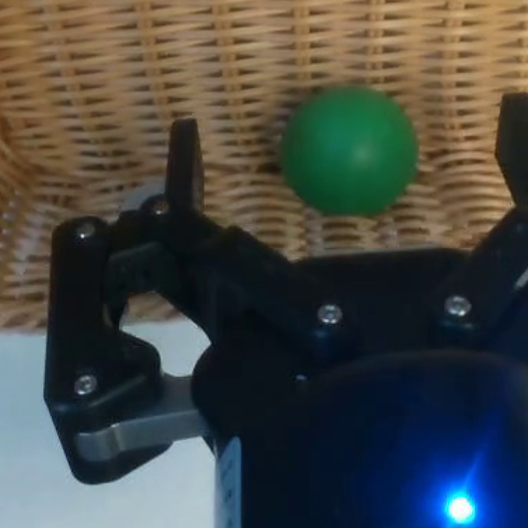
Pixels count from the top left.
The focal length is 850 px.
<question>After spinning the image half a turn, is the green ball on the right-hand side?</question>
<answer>No.</answer>
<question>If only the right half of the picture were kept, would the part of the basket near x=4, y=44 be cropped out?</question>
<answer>Yes.</answer>
